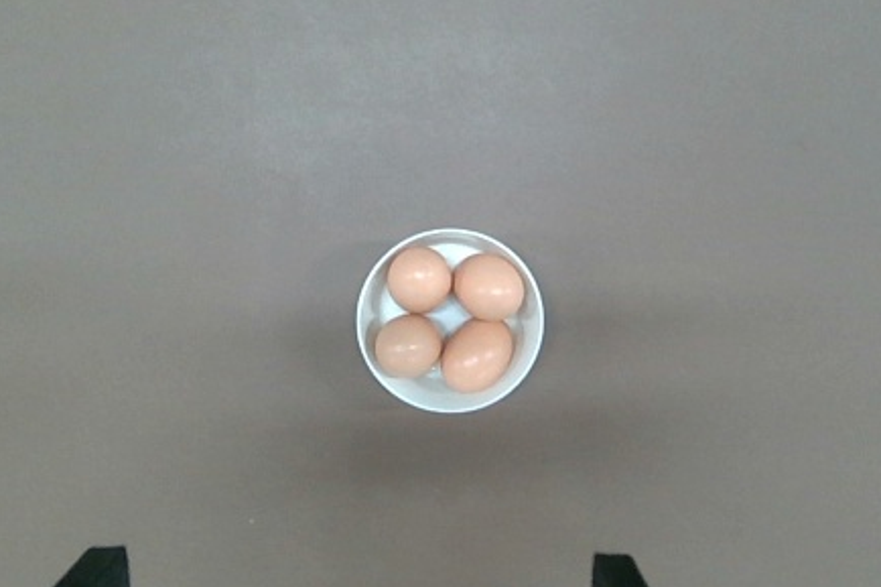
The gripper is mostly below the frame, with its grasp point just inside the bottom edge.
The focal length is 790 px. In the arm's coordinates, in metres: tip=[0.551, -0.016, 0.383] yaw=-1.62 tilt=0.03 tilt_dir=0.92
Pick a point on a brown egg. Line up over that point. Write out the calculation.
Brown egg: at (476, 360)
Where the gripper would land: (408, 322)
Offset right in the picture ≈ 0.043 m
Offset up in the picture ≈ -0.025 m
Picture right, in the arm's axes = (cos(yaw), sin(yaw)) = (cos(-1.62), sin(-1.62)) = (-0.049, -0.999)
Picture up, in the arm's axes = (-sin(yaw), cos(yaw)) = (0.999, -0.049)
Move = offset right × picture right + offset up × picture up = 0.043 × (-0.049, -0.999) + (-0.025) × (0.999, -0.049) = (-0.027, -0.042) m
Goal = tip + move = (0.551, -0.016) + (-0.027, -0.042) = (0.524, -0.058) m
Length of the move = √((-0.027)² + (-0.042)²) = 0.050 m
Lined up to begin with (within 0.02 m)? 0.050 ≥ 0.02, so no
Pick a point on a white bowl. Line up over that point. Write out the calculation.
White bowl: at (429, 393)
Where the gripper would land: (408, 322)
Offset right in the picture ≈ 0.013 m
Offset up in the picture ≈ -0.048 m
Picture right, in the arm's axes = (cos(yaw), sin(yaw)) = (cos(-1.62), sin(-1.62)) = (-0.049, -0.999)
Picture up, in the arm's axes = (-sin(yaw), cos(yaw)) = (0.999, -0.049)
Move = offset right × picture right + offset up × picture up = 0.013 × (-0.049, -0.999) + (-0.048) × (0.999, -0.049) = (-0.049, -0.011) m
Goal = tip + move = (0.551, -0.016) + (-0.049, -0.011) = (0.502, -0.027) m
Length of the move = √((-0.049)² + (-0.011)²) = 0.050 m
Lined up to begin with (within 0.02 m)? 0.050 ≥ 0.02, so no
